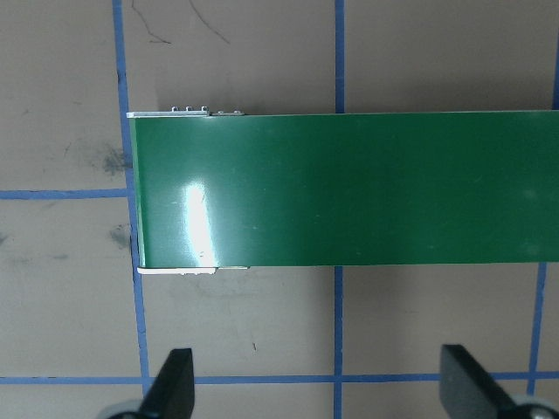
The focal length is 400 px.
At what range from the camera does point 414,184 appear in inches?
15.75

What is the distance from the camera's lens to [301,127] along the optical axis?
1.287ft

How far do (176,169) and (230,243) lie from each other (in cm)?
9.0

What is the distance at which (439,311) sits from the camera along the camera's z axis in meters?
0.490

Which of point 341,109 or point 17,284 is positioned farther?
point 17,284

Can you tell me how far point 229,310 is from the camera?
19.39 inches

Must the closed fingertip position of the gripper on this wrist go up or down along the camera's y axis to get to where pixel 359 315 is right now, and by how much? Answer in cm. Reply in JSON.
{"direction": "down", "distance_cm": 7.2}

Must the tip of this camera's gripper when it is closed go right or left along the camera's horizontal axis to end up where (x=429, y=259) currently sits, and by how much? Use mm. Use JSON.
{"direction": "right", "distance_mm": 135}

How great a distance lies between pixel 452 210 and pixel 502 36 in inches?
8.17

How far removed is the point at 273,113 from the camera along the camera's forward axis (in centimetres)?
45.5

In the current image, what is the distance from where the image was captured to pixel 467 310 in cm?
48.9

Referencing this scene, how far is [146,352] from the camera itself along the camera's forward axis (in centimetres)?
50.2

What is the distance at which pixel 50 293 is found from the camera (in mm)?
492

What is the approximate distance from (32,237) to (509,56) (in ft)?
1.922

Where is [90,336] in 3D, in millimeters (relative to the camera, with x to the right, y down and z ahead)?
(-239, 159, 500)

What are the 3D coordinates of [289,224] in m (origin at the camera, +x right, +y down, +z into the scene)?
(0.006, 0.016, 0.407)

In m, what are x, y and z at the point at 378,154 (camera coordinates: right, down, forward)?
(0.093, -0.053, 0.396)

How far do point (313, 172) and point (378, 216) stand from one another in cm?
7.9

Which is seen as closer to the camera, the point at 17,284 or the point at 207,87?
the point at 207,87

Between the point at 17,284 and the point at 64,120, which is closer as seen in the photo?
the point at 64,120

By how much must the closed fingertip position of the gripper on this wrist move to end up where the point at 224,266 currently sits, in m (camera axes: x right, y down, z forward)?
(-0.072, 0.001, 0.252)

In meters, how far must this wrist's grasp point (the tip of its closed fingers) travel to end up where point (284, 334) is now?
0.350

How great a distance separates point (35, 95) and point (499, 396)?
516mm

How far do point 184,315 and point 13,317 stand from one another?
0.213 meters

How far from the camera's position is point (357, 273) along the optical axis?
1.586ft
